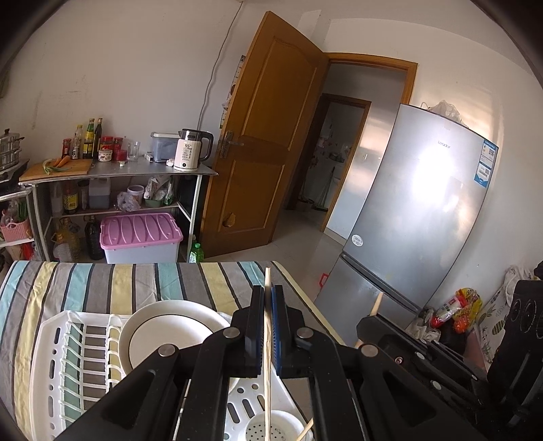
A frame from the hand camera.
How far away from the viewer does point (159, 275) sit? Tell me briefly.

392 millimetres or so.

How far do you reckon point (148, 280) is from point (368, 92)? Tell me briefly.

Somewhere around 3061 millimetres.

which is nearer, point (431, 327) or point (110, 191)
Answer in a sentence.

Point (431, 327) is the nearer one.

depth from camera for point (148, 280)
Tell me briefly.

Estimated at 367 millimetres.

I'd like the distance from the camera to point (225, 183). Tell me briefly.

Close to 1407 millimetres.

How far off is point (225, 183) from point (159, 275)? Tell me briefly.

Looks like 1117 millimetres.

What distance separates point (181, 346) from the camera? Tell me briefly.

231 millimetres, roughly.

